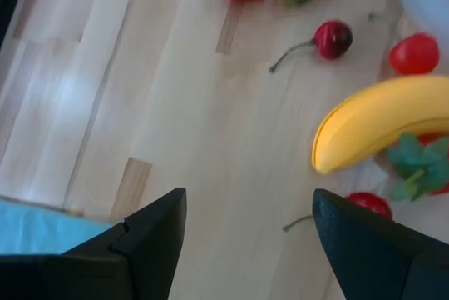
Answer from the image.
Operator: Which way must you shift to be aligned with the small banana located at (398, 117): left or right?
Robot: Right
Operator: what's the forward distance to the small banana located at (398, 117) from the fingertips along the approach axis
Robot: Approx. 0.042 metres
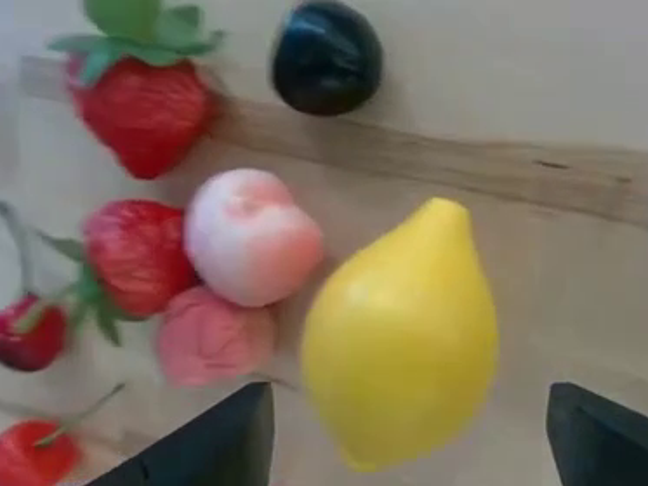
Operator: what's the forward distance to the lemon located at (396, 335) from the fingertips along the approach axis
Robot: Approx. 0.008 metres
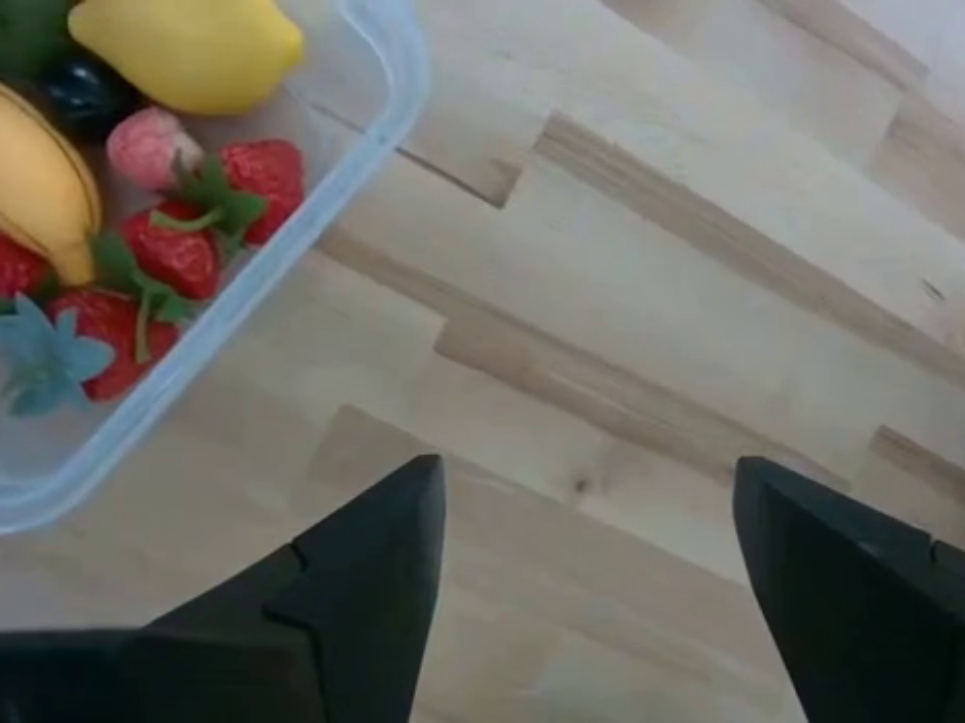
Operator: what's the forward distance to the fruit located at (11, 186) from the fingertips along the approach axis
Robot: Approx. 0.094 metres
